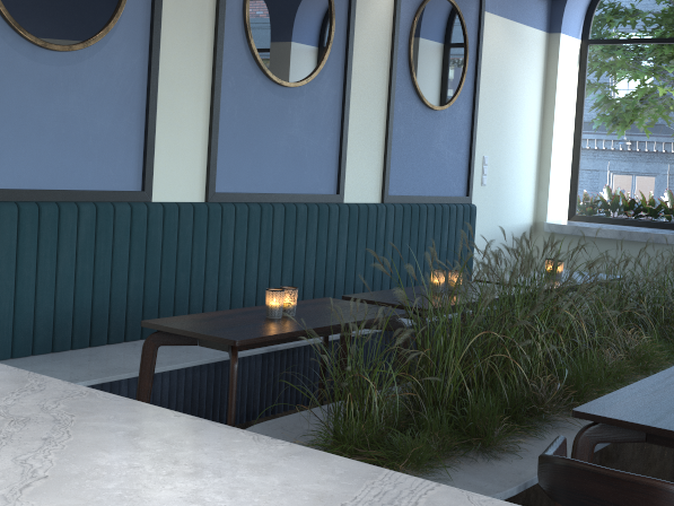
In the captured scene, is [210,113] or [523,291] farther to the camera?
[210,113]

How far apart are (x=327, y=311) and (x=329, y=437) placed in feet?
4.08

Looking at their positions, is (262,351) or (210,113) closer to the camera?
(262,351)

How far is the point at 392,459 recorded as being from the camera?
3130 mm

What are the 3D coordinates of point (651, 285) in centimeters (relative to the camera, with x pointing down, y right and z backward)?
(17, 172, -550)

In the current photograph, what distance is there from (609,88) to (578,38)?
0.54 meters

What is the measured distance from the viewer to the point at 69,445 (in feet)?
3.50

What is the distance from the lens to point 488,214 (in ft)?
27.2

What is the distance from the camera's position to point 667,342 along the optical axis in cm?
530

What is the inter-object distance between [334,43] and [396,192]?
127 centimetres

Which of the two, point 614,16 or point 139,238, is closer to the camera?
point 139,238

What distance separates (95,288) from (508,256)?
4689mm

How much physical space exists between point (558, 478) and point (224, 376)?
2.82 metres

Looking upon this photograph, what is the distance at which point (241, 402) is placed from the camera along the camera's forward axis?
5.04 metres

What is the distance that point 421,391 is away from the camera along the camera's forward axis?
11.9ft

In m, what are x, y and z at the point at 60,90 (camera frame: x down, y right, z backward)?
(-0.75, -1.28, -4.60)

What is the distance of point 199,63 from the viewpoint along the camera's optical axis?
533 cm

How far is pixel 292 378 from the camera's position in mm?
5367

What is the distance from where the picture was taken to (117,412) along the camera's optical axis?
1.21m

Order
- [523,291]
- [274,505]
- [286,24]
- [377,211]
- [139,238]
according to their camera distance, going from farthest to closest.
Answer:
[377,211] → [286,24] → [139,238] → [523,291] → [274,505]

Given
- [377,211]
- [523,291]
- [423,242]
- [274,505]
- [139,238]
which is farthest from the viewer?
[423,242]

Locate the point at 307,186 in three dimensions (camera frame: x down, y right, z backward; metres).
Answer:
(-0.41, -0.18, -6.23)

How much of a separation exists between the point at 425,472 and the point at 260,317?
4.11ft
